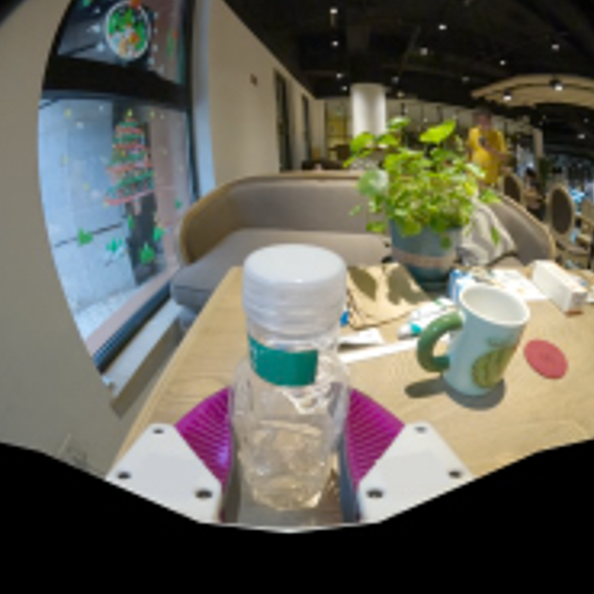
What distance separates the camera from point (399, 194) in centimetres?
40.2

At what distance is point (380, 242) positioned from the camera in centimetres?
124.1

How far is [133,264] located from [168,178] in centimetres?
54.0

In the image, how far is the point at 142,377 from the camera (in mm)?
901

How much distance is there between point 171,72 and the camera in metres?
1.05

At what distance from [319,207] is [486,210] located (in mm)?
886

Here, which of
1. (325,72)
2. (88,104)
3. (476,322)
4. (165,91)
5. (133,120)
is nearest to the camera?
(476,322)

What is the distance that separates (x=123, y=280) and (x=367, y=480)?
1.20m

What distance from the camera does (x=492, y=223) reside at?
1107mm

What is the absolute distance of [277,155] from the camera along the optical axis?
3.21 meters

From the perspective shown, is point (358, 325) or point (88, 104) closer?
point (358, 325)

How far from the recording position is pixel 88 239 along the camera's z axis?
0.77 metres

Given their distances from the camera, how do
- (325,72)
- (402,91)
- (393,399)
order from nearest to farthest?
1. (393,399)
2. (325,72)
3. (402,91)

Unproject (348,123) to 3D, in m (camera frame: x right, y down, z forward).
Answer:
(1.161, -3.778, 5.249)

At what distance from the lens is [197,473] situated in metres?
0.07

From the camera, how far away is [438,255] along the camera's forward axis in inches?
16.93

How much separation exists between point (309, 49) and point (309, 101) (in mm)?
1474

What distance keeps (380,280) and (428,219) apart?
0.13 meters

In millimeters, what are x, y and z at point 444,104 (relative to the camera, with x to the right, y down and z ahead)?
(3250, -4065, 4310)

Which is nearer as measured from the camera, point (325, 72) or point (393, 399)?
point (393, 399)

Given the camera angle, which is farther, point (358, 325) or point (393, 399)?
point (358, 325)

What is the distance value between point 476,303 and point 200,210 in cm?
115.6

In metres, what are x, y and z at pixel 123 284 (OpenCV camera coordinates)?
(-0.721, -0.043, 1.010)
